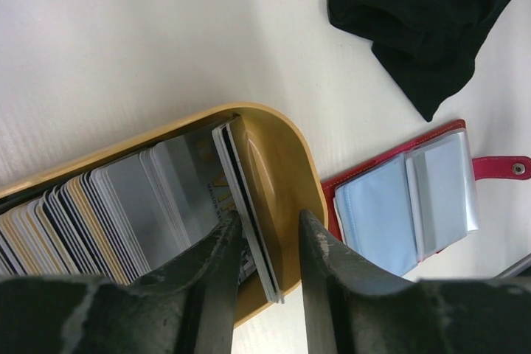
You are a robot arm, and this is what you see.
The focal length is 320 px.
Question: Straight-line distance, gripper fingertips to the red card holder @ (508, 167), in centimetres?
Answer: 24.0 cm

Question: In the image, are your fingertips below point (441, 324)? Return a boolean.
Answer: false

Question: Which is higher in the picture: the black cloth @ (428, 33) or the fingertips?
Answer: the black cloth @ (428, 33)

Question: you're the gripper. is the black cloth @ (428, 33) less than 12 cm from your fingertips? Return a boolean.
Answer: false

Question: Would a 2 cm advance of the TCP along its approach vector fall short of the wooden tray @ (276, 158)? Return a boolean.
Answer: true

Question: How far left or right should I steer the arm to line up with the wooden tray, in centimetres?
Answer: right: 0.4 cm

